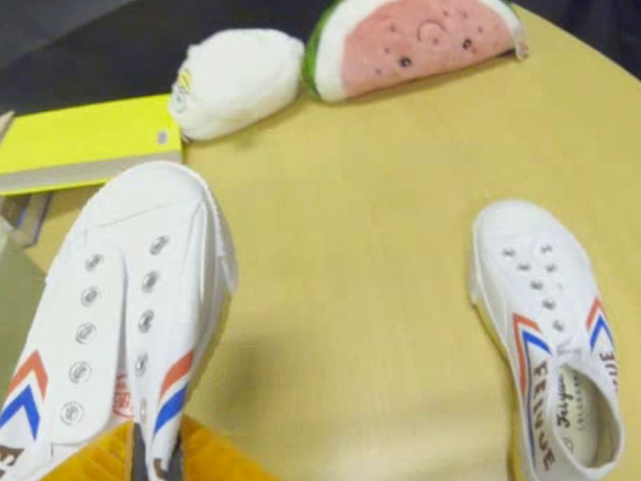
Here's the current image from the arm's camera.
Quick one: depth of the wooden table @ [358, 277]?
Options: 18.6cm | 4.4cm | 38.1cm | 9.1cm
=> 38.1cm
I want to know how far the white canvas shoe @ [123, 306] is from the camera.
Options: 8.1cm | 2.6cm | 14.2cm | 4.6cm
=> 14.2cm
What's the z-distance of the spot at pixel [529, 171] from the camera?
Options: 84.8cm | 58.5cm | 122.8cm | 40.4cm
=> 40.4cm
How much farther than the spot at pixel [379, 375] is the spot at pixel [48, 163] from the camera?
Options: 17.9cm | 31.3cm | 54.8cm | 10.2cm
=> 17.9cm
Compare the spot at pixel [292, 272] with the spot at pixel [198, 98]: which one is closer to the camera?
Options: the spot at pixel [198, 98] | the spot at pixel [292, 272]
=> the spot at pixel [292, 272]
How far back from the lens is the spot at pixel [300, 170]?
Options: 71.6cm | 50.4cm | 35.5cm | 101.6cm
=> 50.4cm
